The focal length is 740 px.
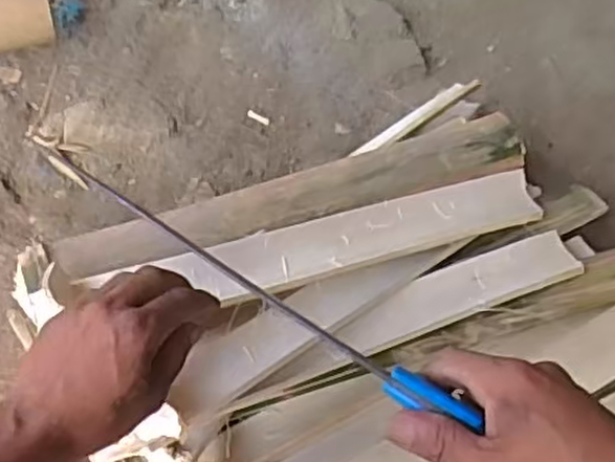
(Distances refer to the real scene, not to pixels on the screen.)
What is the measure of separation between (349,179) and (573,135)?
0.33 m

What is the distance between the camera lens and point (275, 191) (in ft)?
2.18

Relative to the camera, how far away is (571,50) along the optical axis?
3.045ft

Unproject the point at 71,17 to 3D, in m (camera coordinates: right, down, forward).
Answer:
(-0.281, -0.254, 0.885)

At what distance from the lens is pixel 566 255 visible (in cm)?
70.4

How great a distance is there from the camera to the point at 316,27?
0.90m

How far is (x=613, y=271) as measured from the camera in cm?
69.5

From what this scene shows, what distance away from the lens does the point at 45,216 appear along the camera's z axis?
2.496ft

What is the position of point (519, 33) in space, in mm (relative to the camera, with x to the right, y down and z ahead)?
(255, -239, 930)

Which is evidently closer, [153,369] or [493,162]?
[153,369]

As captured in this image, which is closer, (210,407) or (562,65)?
(210,407)

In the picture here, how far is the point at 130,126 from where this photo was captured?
0.80m

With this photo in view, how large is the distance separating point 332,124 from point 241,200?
224 mm

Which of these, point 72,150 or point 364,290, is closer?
point 364,290

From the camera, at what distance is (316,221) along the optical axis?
2.134 ft

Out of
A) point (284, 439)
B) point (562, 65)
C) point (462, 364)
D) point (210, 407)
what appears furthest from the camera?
point (562, 65)

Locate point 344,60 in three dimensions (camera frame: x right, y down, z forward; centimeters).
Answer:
(4.2, -19.9, 88.5)

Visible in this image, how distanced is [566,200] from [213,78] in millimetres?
405

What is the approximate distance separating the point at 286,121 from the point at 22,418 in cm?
51.7

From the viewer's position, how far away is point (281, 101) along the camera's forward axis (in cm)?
85.1

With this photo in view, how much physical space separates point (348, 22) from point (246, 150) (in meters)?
0.22

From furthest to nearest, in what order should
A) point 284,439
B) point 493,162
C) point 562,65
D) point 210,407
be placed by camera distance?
point 562,65
point 493,162
point 284,439
point 210,407

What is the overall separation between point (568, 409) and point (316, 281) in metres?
0.31
